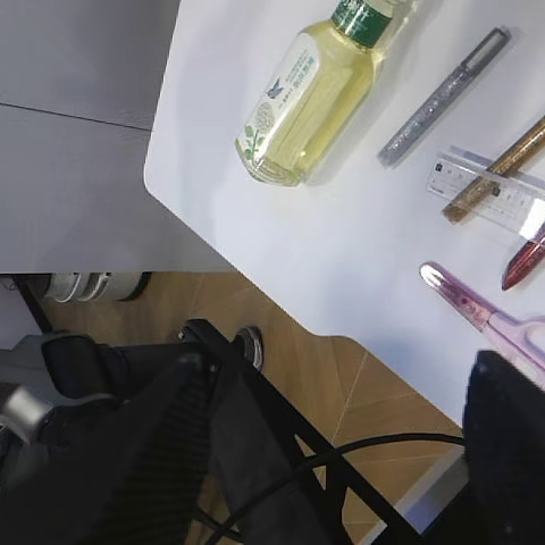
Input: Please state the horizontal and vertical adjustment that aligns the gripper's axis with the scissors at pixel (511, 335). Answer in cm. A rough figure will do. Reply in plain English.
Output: In gripper coordinates, pointing the fingers straight at the scissors at pixel (511, 335) calls for a shift of 12 cm to the right and 13 cm down.
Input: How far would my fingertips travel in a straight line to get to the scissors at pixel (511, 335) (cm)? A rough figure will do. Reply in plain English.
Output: The scissors at pixel (511, 335) lie roughly 28 cm from the fingertips.
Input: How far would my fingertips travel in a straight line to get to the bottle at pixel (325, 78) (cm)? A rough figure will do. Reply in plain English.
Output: The bottle at pixel (325, 78) lies roughly 36 cm from the fingertips.
